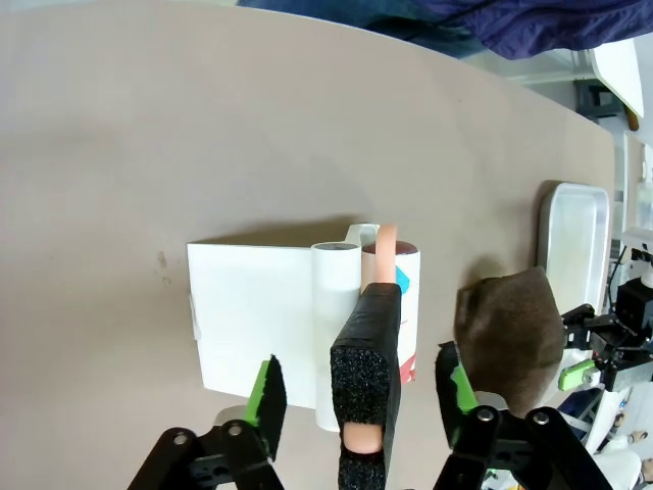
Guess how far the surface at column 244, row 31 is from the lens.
The surface at column 244, row 31 sits about 21.8 centimeters away.
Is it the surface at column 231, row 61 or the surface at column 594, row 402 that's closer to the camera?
The surface at column 231, row 61 is nearer.
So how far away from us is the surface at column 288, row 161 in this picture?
It's 25.2 centimeters away.
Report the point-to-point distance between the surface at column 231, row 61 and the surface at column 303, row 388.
Looks like 21.4 centimeters.
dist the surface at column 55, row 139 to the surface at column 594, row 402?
About 244.6 centimeters apart.
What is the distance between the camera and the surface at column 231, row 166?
I'd estimate 23.2 centimeters.
